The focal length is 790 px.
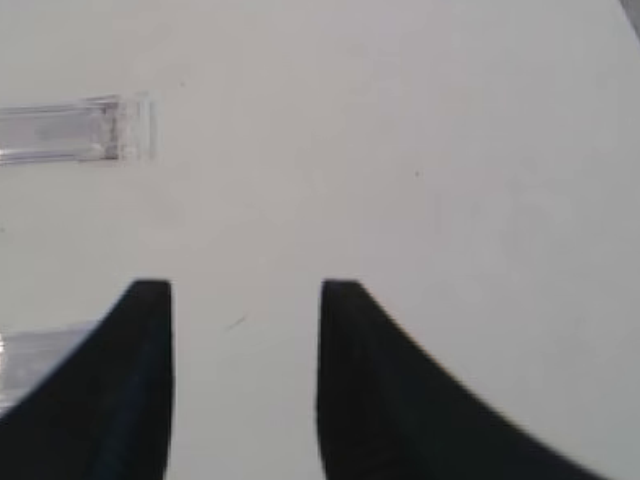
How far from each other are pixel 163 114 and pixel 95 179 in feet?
0.16

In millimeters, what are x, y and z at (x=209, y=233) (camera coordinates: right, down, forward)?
(-47, -3, 333)

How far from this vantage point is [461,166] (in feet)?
1.21

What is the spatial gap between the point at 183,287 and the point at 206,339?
0.88 inches

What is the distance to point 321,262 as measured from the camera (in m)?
0.33

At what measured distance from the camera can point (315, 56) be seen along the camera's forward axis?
15.57 inches

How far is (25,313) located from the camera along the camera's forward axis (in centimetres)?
30.5

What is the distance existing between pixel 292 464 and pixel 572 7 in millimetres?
291

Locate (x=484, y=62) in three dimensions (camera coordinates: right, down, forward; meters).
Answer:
(0.083, -0.090, 0.408)

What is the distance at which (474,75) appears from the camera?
1.319 feet

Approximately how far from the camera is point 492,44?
415 millimetres

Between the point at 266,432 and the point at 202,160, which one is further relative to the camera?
the point at 202,160

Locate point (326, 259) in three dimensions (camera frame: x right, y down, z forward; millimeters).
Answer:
(3, 8, 334)

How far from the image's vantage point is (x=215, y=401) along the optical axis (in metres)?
0.30

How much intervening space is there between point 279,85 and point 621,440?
0.682ft

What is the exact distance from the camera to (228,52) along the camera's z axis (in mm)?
390

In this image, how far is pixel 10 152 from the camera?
1.122 ft

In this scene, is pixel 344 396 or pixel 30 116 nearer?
pixel 344 396

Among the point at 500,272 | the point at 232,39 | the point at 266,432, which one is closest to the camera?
the point at 266,432

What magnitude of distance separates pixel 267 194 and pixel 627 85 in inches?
7.67

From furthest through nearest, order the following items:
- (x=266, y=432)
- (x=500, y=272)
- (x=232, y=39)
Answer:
(x=232, y=39) → (x=500, y=272) → (x=266, y=432)

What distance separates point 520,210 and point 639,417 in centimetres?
9.4

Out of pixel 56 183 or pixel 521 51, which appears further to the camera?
pixel 521 51
